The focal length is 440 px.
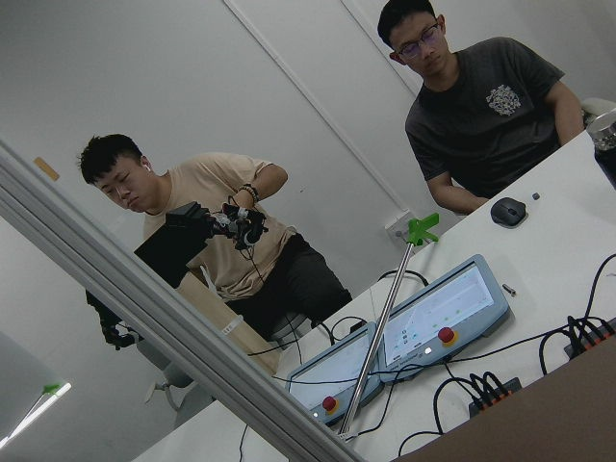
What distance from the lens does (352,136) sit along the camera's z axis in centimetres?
235.0

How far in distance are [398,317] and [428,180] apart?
0.731m

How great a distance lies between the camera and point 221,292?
174.5cm

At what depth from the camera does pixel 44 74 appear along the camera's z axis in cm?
227.2

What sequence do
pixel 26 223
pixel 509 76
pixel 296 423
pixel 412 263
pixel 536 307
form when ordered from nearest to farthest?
pixel 26 223 → pixel 296 423 → pixel 536 307 → pixel 412 263 → pixel 509 76

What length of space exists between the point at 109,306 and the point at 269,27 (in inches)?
77.41

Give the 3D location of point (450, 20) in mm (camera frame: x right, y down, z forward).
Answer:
(684, -1009, 2147)

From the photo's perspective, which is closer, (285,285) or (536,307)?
(536,307)

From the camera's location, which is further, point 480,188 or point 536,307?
point 480,188

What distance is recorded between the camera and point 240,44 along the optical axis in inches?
86.35

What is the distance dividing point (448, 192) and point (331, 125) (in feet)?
3.160

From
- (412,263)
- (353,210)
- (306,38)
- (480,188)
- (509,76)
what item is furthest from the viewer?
(353,210)

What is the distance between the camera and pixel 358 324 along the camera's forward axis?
1174 millimetres

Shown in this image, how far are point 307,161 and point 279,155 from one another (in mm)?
153

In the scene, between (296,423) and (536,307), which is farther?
(536,307)

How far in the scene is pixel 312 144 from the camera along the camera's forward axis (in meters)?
2.369

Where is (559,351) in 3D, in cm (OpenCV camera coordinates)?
(39.6, 19.3, 70.2)

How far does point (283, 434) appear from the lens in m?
0.584

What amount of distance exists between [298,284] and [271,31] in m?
1.335

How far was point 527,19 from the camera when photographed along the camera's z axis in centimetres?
213.2

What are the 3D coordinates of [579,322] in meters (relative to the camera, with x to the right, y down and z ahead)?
(0.392, 0.135, 0.642)

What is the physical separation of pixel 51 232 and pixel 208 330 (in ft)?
0.679

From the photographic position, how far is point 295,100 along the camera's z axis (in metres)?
2.287
